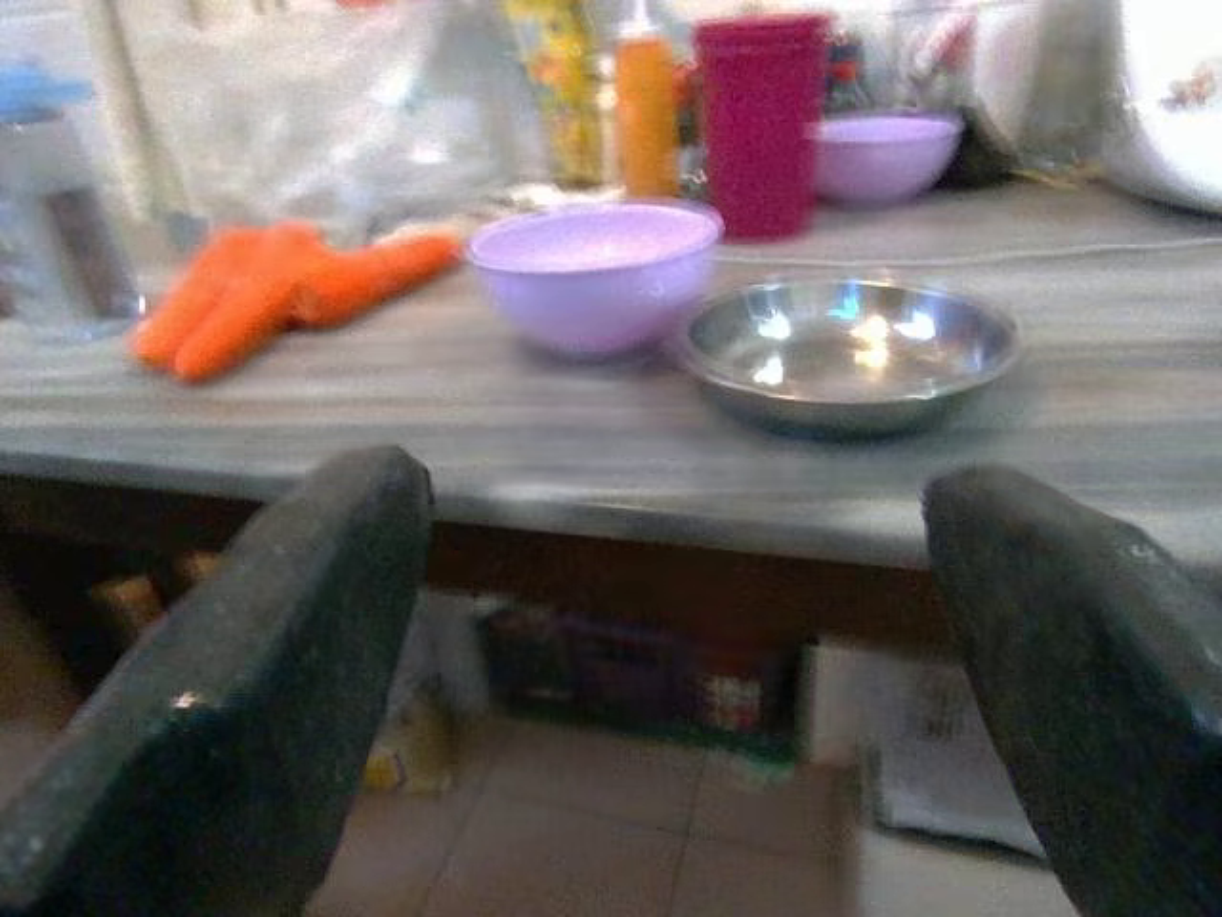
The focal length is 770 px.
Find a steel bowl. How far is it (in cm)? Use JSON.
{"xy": [844, 348], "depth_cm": 39.6}
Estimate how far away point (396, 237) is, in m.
0.698
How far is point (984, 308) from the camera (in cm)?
36.6
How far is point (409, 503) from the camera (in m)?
0.092
